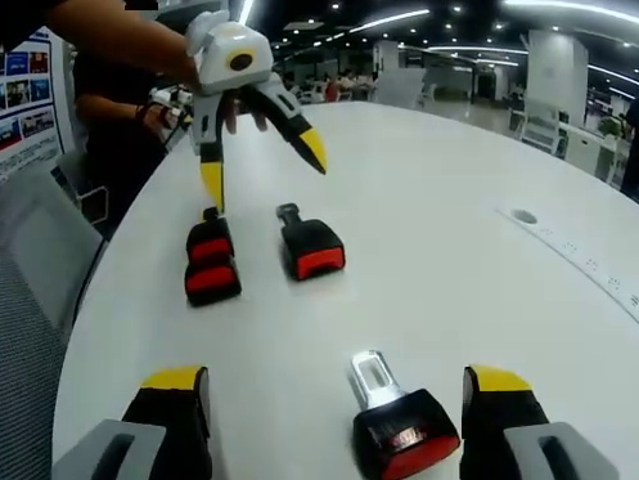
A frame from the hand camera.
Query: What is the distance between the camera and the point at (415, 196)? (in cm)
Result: 41.0 centimetres
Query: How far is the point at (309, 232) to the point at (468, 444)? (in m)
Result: 0.229 metres
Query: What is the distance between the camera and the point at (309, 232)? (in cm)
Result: 27.1 centimetres
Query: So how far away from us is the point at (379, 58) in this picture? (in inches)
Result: 194.2 inches
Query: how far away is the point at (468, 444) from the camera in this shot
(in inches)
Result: 2.7 inches
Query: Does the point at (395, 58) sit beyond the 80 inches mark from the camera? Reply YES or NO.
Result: YES
